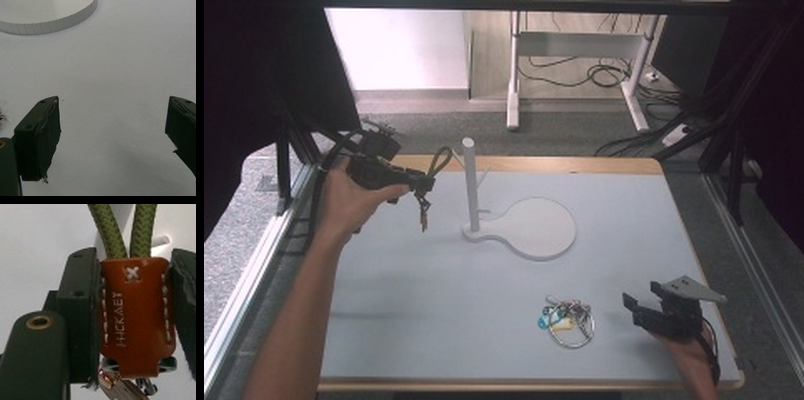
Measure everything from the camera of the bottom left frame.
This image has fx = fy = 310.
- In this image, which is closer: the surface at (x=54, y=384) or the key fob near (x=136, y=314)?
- the surface at (x=54, y=384)
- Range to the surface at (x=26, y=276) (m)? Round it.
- 0.34 meters
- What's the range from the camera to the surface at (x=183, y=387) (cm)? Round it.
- 32 centimeters
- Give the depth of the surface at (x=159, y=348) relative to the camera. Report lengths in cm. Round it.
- 10 centimeters
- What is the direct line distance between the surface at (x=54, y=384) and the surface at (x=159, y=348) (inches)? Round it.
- 2 inches
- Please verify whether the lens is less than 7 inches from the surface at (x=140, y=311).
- yep
